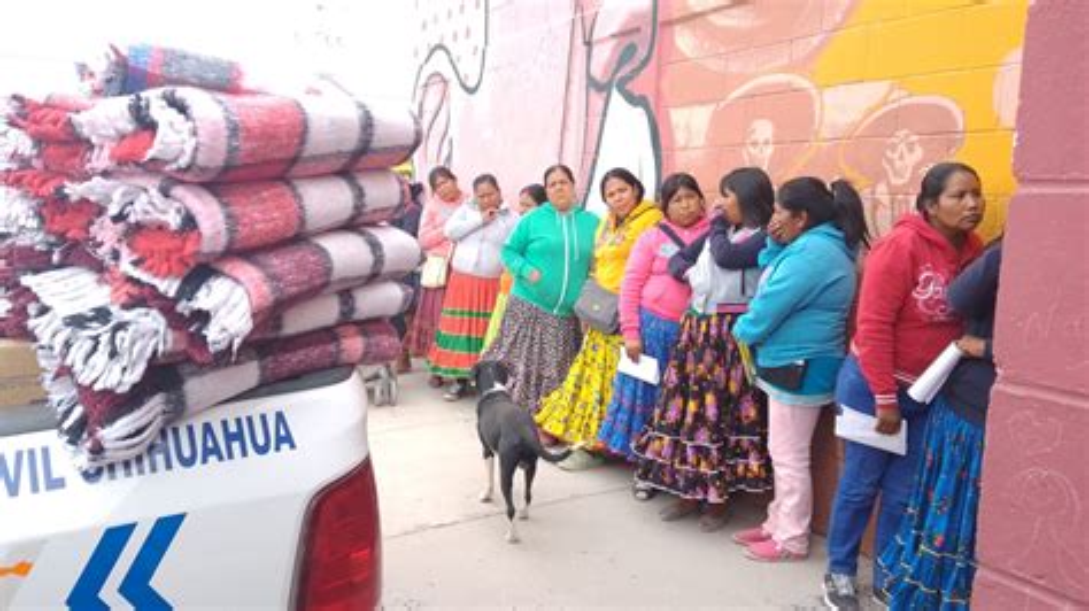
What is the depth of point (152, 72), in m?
1.521
